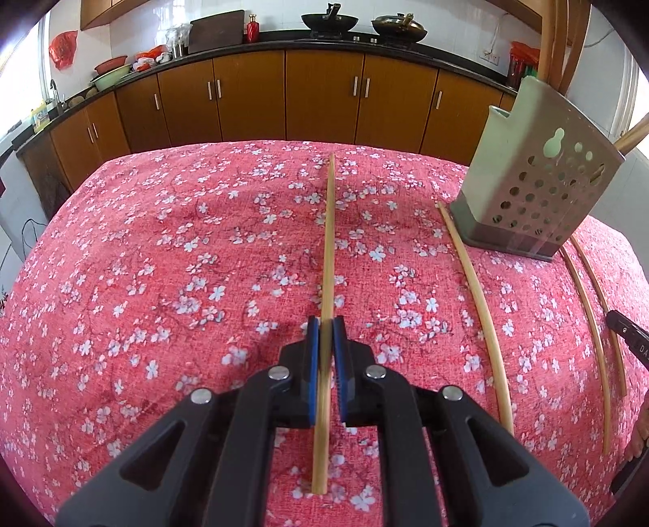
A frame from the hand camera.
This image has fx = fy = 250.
Q: Relative to the surface at (x=405, y=177), how far back does the surface at (x=409, y=150) sit (centimeters)? Digits only.
A: 100.0
Q: Depth-wise, the surface at (x=234, y=120) or the surface at (x=409, y=360): which comes first?
A: surface at (x=409, y=360)
Q: How far does the surface at (x=149, y=134) lie from the point of view of this shot (centimeters)? Digits only.
A: 112.7
Q: What's the depth to the surface at (x=516, y=354) (centimeters)? Digits only.
A: 11.5
Q: Checking: how far is the surface at (x=409, y=150) from the surface at (x=405, y=177) (centimeters)? Digits only.
A: 120.9
Q: need distance the surface at (x=234, y=120) to the surface at (x=516, y=354)
(in centimeters) Digits only.
A: 144.0
